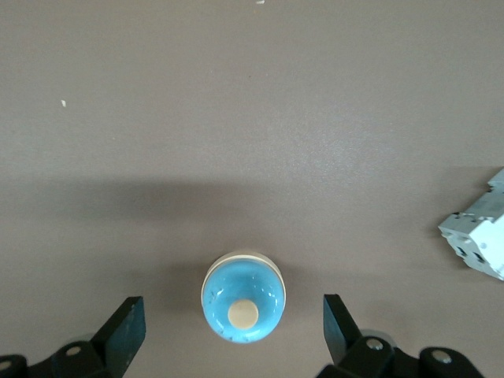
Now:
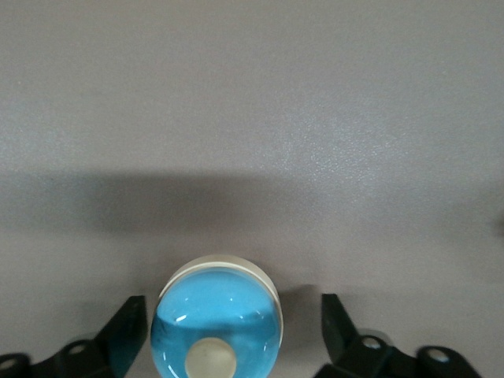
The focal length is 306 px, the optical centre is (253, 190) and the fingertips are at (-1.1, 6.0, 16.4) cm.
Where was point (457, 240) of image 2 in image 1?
[401, 241]
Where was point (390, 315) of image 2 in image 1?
[356, 290]
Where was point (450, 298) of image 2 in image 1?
[397, 279]
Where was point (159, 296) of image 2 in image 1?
[206, 275]
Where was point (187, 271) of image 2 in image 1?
[223, 261]
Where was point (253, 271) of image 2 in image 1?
[266, 261]
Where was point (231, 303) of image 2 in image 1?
[254, 280]
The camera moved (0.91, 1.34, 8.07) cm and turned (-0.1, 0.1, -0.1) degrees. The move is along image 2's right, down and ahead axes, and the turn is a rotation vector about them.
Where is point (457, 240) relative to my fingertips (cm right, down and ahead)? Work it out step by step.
In image 1: (401, 241)
Lens distortion: small
Without the rotation = (401, 241) rotated by (0.1, -0.1, 0.1) degrees = (400, 241)
Shift in x = 400 - 457 = -57 px
Pixels from centre = 400 - 253 = 147 px
Depth = (focal length * move right - pixels from centre * move ahead) / shift = (306 * 0.91 - 147 * 8.07) / (-57) = (278.46 - 1186.29) / (-57) = -907.83 / (-57) = 15.9 cm
Right of the camera ~ 10.7 cm
Down from the camera ~ 2.7 cm
From the fingertips = (right, down, depth) - fingertips = (10.7, 2.7, 15.9) - (-1.1, 6.0, 16.4) = (11.8, -3.3, -0.5) cm
Between the fingers? no
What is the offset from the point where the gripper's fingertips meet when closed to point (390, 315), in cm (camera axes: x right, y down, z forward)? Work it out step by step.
In image 1: (356, 290)
Lens distortion: small
Without the rotation = (356, 290) rotated by (0.1, -0.1, 0.1) degrees = (355, 290)
Shift in x = 355 - 390 = -35 px
Pixels from centre = 355 - 253 = 102 px
Depth = (focal length * move right - pixels from centre * move ahead) / shift = (306 * 0.91 - 102 * 8.07) / (-35) = (278.46 - 823.14) / (-35) = -544.68 / (-35) = 15.6 cm
Right of the camera = (x - centre x) * depth / focal length = (390 - 253) * 15.6 / 306 = 7.0 cm
Down from the camera = (y - centre y) * depth / focal length = (315 - 190) * 15.6 / 306 = 6.4 cm
From the fingertips = (right, down, depth) - fingertips = (7.0, 6.4, 15.6) - (-1.1, 6.0, 16.4) = (8.1, 0.4, -0.8) cm
Between the fingers? no
